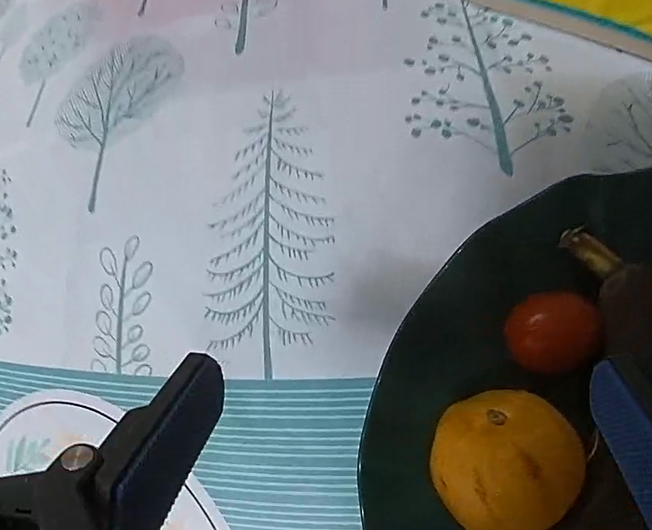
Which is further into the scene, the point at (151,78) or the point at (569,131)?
point at (151,78)
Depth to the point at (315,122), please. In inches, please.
9.2
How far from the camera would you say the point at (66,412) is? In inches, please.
8.5
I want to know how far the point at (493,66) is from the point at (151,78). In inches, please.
8.0
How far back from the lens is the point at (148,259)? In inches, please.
9.1
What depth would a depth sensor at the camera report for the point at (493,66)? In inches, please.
8.8
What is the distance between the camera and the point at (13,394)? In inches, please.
8.9
